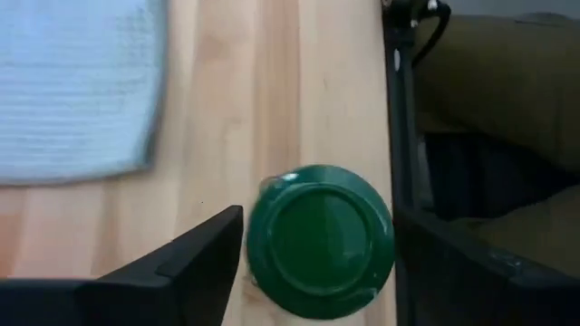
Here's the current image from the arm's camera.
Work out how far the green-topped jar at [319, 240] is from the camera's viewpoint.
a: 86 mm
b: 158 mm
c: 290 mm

a

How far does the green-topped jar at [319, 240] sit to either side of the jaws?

Left: 2 mm

